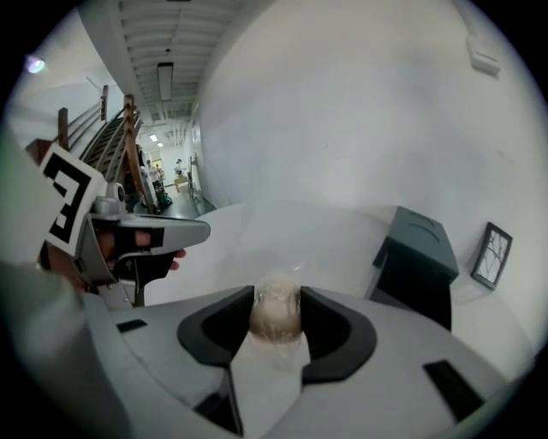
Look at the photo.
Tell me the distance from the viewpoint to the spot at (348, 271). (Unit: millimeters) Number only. 210
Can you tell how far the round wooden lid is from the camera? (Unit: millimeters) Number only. not in view
